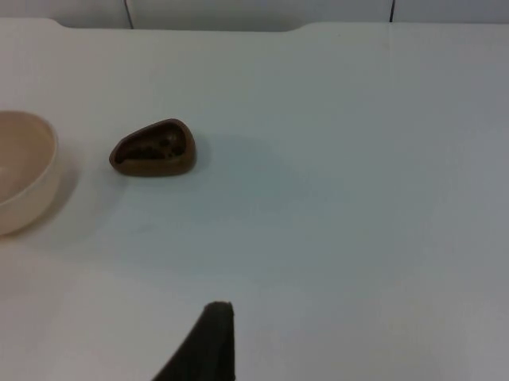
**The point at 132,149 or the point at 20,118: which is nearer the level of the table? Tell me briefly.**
It's the point at 132,149.

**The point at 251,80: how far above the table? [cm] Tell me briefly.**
Its height is 0 centimeters.

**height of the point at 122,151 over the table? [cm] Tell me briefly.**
Its height is 3 centimeters.

